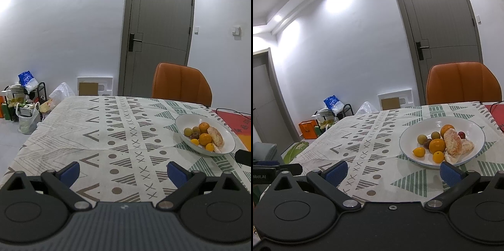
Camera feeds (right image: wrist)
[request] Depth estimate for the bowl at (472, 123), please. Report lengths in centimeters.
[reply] roughly 31.6 cm
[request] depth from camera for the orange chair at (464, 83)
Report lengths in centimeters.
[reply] roughly 73.0 cm
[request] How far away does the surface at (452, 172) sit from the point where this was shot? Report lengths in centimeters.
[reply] roughly 9.6 cm
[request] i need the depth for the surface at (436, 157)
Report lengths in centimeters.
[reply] roughly 27.7 cm
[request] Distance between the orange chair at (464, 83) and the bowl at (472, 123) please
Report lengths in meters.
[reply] roughly 0.556 m
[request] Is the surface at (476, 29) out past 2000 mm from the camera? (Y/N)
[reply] N
